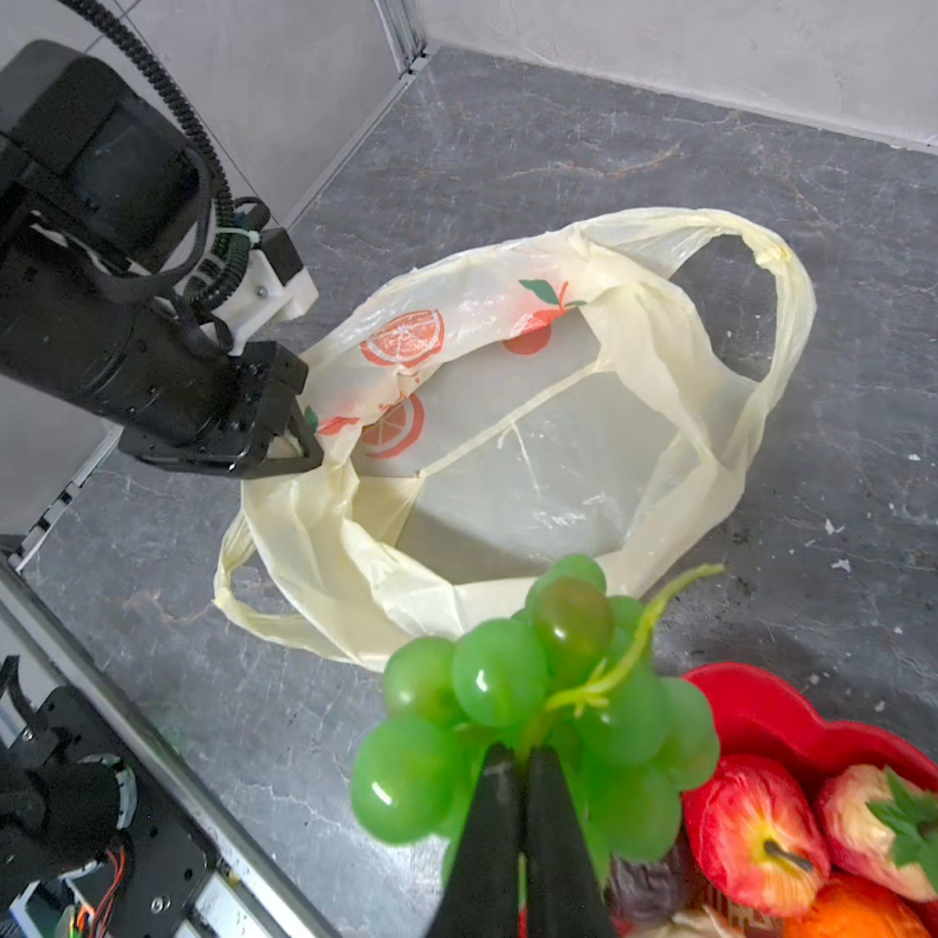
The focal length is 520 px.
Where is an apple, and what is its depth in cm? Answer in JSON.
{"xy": [749, 818], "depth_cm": 25.4}
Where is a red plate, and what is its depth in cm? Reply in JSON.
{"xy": [770, 724], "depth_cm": 29.6}
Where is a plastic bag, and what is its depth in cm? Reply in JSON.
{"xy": [540, 421], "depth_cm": 42.9}
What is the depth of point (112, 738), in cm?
40.0
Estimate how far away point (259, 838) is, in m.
0.359
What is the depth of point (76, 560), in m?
0.474
